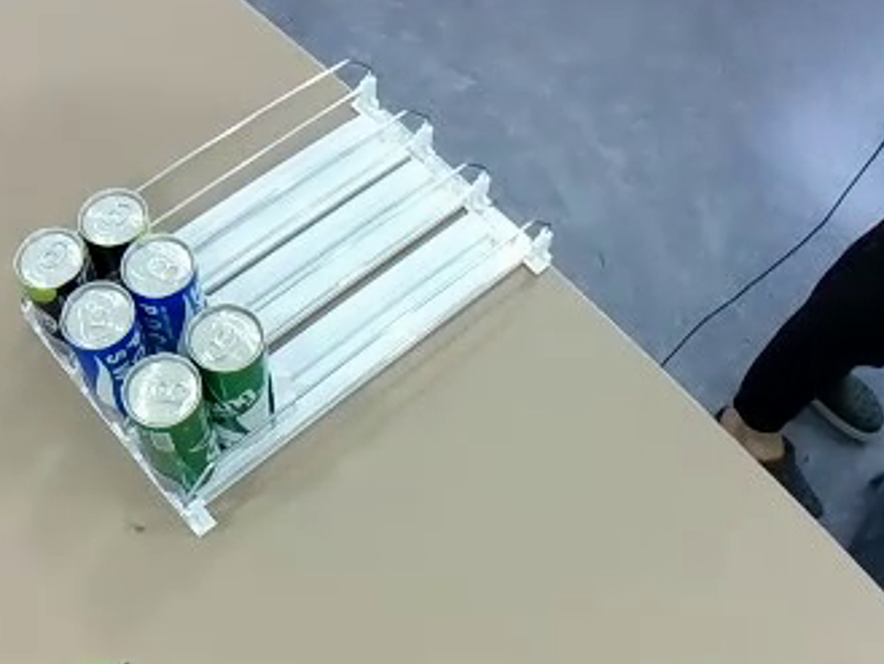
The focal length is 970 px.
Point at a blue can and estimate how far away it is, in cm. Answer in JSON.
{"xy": [157, 267], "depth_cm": 64.0}
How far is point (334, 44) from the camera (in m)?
2.068
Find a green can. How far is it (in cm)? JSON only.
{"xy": [162, 388], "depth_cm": 60.7}
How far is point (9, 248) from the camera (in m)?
0.805
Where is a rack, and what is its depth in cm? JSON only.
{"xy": [361, 240], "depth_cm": 81.6}
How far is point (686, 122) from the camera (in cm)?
204.8
